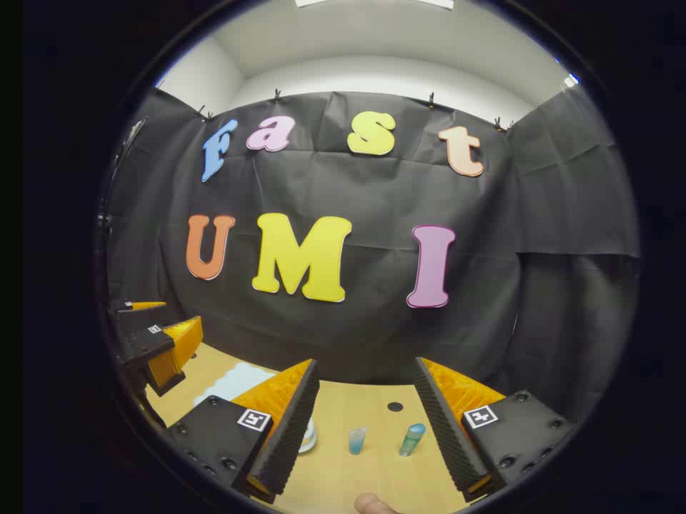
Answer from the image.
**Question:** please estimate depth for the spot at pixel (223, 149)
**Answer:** Maybe 94.0 centimetres.

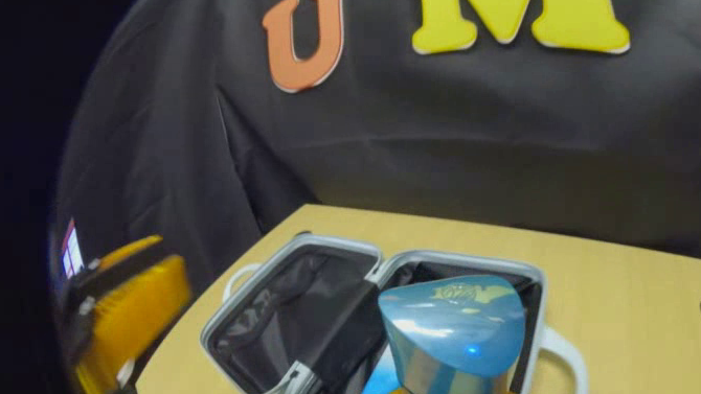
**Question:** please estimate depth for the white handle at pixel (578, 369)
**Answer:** Maybe 27.2 centimetres.

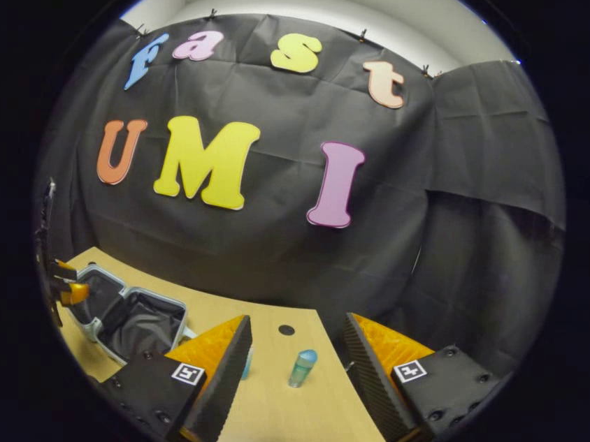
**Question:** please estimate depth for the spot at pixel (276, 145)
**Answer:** Maybe 75.1 centimetres.

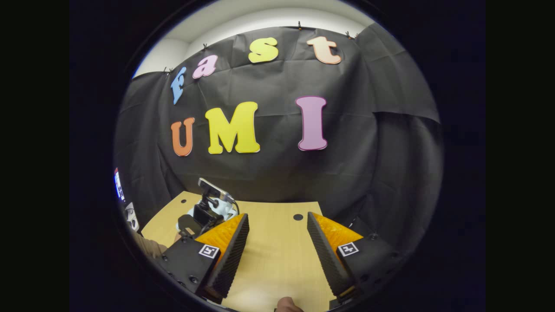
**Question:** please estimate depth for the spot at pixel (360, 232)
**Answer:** Maybe 87.6 centimetres.

